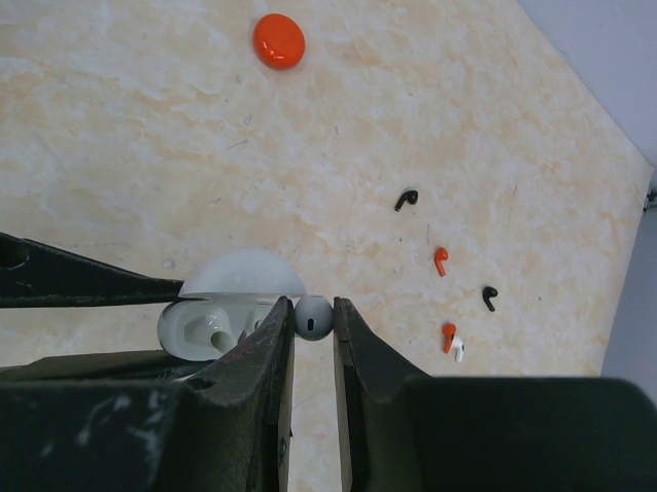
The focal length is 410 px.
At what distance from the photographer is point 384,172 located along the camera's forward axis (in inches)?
17.00

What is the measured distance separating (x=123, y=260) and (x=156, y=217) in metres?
0.042

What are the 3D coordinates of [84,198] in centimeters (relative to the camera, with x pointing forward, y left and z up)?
(30.4, 18.5, 3.6)

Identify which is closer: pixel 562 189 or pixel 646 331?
pixel 562 189

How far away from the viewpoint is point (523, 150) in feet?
1.765

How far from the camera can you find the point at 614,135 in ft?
2.110

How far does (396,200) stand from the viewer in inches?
17.17

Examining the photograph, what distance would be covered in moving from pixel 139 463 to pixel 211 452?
14 mm

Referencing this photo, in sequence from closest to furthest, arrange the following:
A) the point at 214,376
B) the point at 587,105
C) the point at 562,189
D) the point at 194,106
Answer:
the point at 214,376, the point at 194,106, the point at 562,189, the point at 587,105

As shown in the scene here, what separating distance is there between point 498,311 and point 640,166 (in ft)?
1.374

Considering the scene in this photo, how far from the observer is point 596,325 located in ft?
1.921

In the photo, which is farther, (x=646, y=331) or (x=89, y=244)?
(x=646, y=331)

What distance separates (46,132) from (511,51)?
1.792 ft

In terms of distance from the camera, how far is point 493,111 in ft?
1.693

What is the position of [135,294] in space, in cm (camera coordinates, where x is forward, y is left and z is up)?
(12.7, 6.1, -1.5)

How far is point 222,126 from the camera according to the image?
1.169 ft

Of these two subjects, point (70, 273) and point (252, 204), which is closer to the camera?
point (70, 273)

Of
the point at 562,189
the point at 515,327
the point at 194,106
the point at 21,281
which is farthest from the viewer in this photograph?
the point at 562,189

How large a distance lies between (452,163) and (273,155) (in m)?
0.223

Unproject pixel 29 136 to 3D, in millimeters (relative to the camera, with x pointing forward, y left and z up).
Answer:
(291, 218, 80)

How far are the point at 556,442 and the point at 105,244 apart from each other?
336mm

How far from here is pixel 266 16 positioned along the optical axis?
363 millimetres

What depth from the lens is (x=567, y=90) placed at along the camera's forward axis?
593 mm
